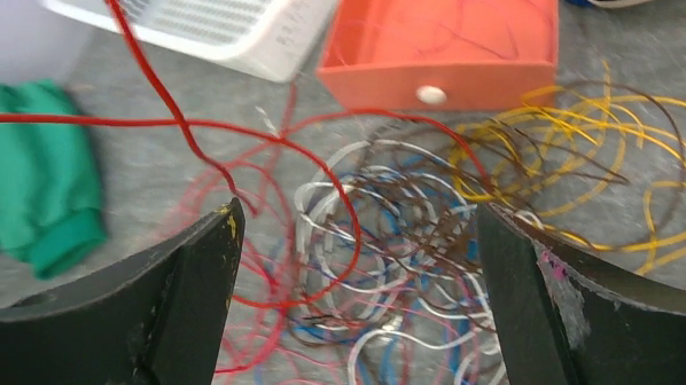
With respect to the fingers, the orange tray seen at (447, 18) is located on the right.
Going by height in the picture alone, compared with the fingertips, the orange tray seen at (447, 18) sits higher.
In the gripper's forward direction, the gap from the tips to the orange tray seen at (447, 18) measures 29.1 cm.
